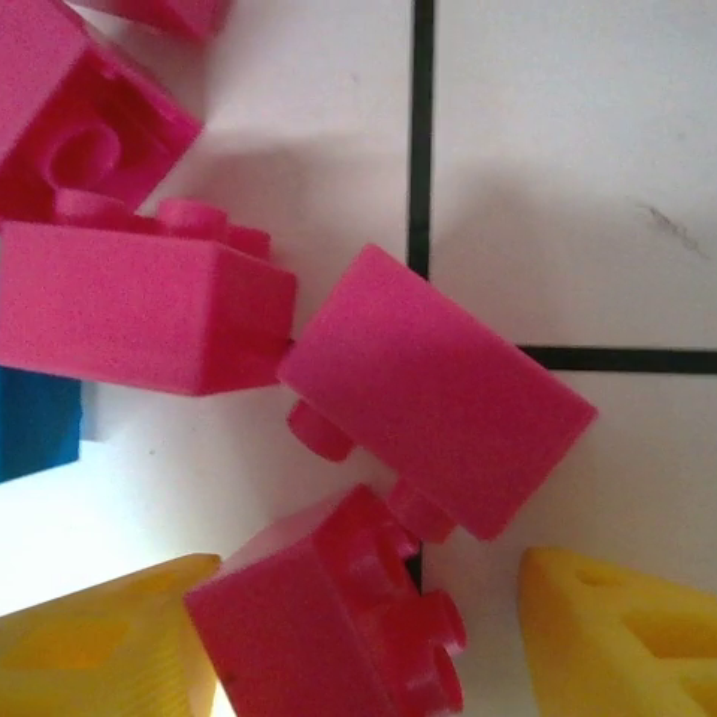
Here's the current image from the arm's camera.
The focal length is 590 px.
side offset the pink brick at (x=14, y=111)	left: 4.7 centimetres
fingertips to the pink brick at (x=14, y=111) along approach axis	1.5 centimetres
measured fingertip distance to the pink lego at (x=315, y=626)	2.4 centimetres
